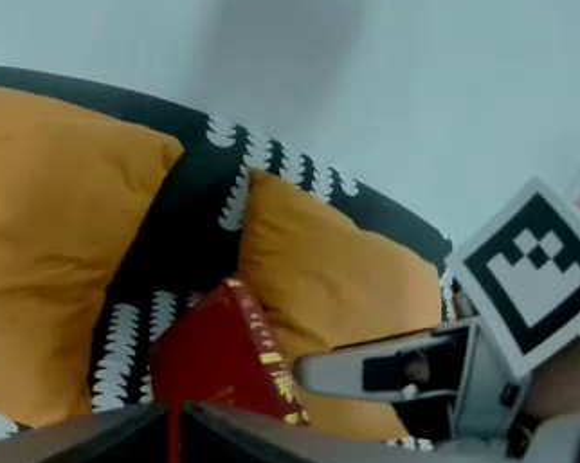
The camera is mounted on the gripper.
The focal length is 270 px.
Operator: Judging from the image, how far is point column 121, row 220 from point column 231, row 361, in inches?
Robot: approx 7.4 in
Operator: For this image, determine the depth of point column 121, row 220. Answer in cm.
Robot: Approximately 24.7 cm.
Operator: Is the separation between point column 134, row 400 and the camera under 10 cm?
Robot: No.
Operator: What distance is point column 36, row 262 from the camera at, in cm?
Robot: The camera is 16.1 cm from point column 36, row 262.
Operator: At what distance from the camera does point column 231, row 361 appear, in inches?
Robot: It's 9.8 in away.
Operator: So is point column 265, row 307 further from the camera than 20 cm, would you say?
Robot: Yes.
